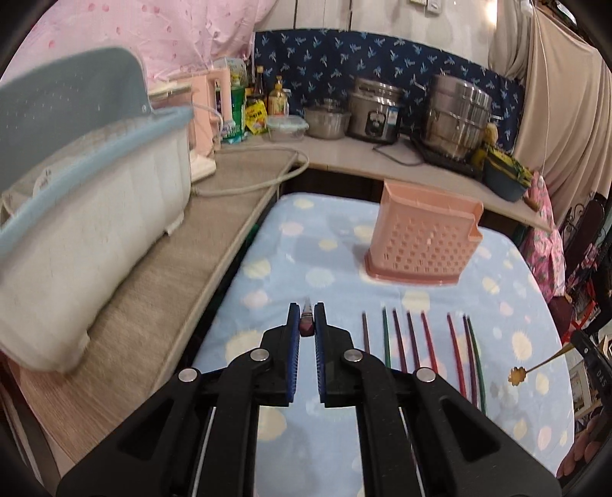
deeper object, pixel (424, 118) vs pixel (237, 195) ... pixel (424, 118)
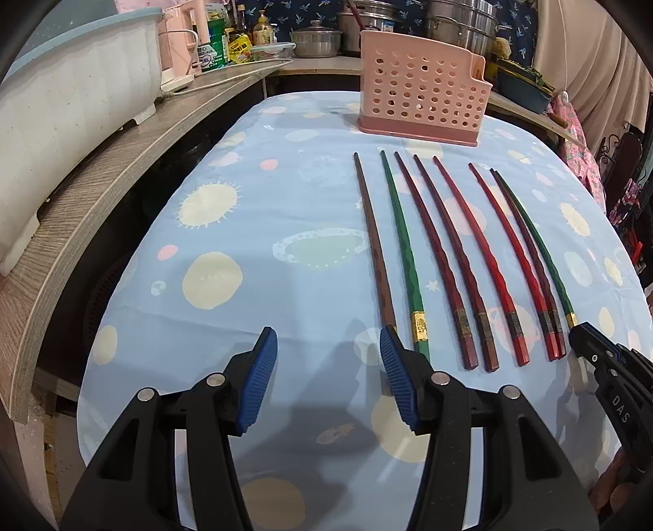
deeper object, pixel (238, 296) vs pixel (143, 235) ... pixel (143, 235)
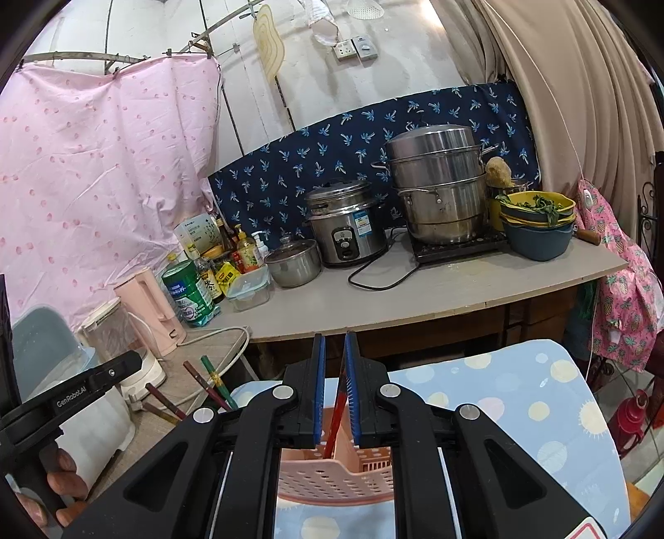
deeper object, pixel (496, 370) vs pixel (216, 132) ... pixel (216, 132)
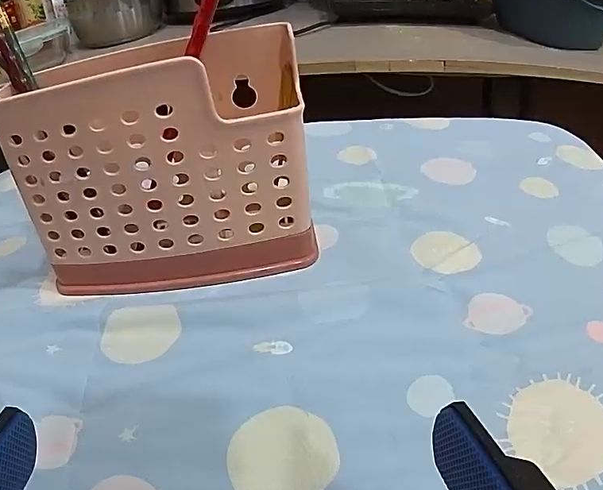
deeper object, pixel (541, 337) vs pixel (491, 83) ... pixel (491, 83)
